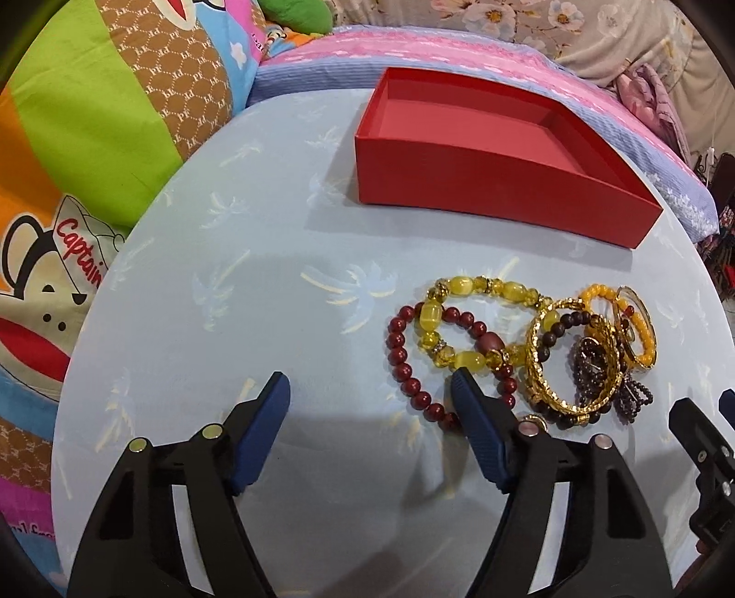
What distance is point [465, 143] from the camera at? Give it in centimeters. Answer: 23cm
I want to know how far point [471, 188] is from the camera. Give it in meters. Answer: 0.16m
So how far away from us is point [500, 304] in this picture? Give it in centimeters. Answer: 14cm
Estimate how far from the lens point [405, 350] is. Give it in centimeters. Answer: 12cm
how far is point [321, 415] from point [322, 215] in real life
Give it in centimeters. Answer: 12cm
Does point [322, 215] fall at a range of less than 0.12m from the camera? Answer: no
